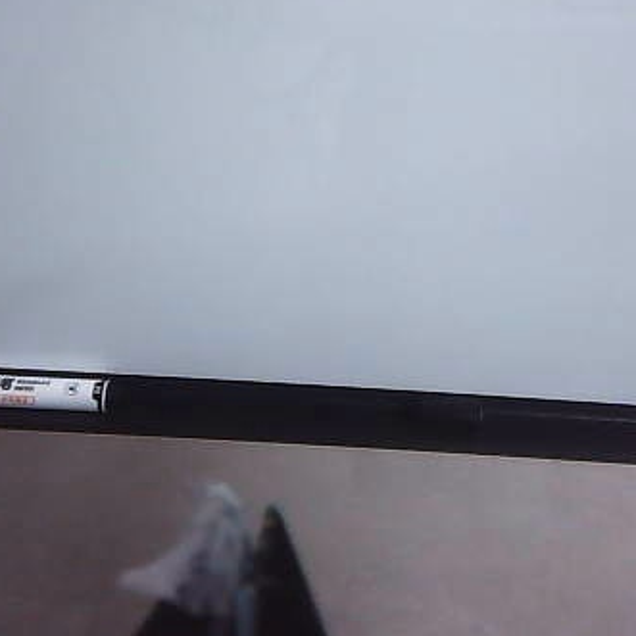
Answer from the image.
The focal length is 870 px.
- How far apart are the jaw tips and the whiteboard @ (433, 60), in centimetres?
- Around 30.6 cm, I'd say.
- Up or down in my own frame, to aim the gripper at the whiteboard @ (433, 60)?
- It's down in the gripper's frame.
